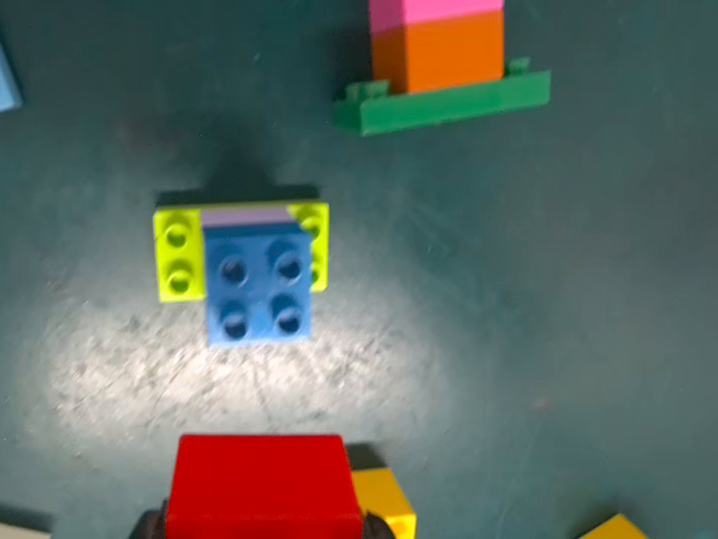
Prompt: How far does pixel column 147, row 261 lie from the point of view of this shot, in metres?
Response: 0.172 metres

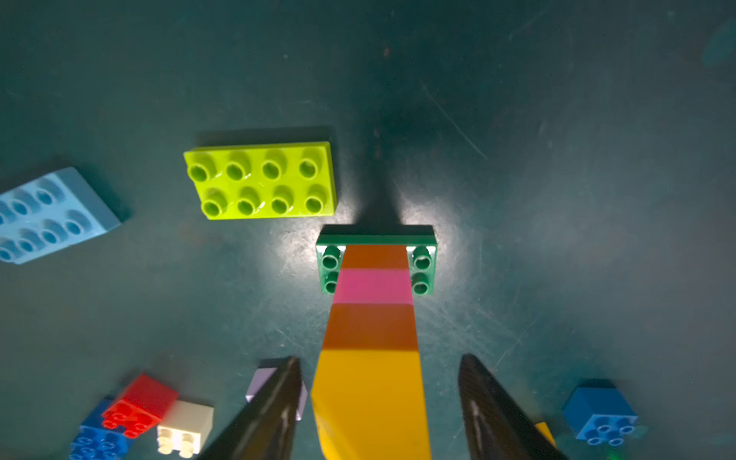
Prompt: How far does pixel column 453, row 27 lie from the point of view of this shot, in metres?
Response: 0.101 metres

